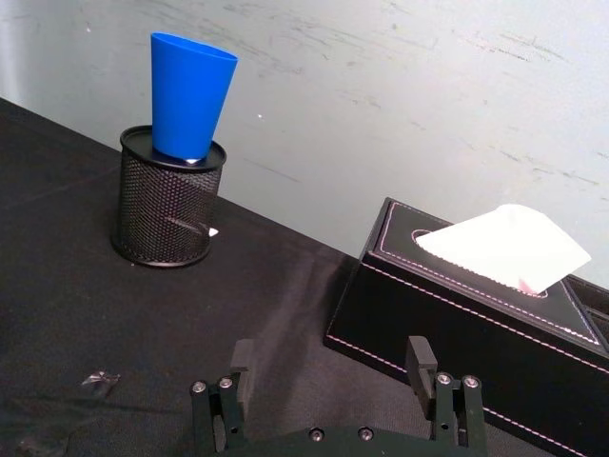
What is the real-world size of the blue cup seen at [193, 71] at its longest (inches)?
4 inches.
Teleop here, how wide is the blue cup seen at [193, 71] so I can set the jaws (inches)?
2 inches.
